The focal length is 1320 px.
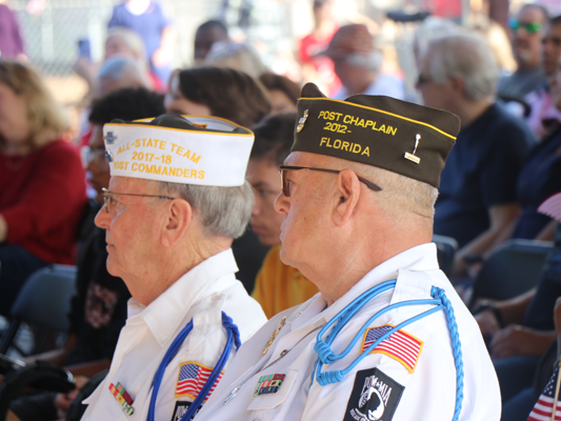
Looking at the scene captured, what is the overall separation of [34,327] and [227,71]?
10.0 ft

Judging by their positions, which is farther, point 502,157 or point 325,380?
point 502,157

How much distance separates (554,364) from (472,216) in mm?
4559

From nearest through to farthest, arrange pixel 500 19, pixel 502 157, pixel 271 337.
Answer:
pixel 271 337, pixel 502 157, pixel 500 19

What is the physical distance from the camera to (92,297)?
5625 millimetres

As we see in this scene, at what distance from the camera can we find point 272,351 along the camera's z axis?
298 cm

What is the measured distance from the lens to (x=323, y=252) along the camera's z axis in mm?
2892

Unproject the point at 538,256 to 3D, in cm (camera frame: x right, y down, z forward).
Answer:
(121, 21, 621)

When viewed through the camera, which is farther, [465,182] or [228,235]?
[465,182]

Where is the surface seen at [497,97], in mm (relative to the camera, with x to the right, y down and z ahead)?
(1789, -934, 10925)

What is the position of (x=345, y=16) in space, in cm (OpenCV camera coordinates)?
(86, -256, 1742)

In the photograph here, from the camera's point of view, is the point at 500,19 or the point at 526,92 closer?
the point at 526,92

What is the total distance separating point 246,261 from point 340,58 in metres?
5.56

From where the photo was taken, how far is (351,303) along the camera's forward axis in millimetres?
2668

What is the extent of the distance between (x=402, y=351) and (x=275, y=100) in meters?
5.62

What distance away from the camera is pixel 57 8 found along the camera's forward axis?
919 inches

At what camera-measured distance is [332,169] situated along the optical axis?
9.42ft

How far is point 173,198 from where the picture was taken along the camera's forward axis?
3905 millimetres

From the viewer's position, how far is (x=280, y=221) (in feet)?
17.0

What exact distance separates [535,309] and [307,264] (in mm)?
2640

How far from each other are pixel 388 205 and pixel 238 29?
19591 millimetres

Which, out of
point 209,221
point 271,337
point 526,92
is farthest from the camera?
point 526,92

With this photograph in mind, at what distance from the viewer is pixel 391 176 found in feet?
9.13
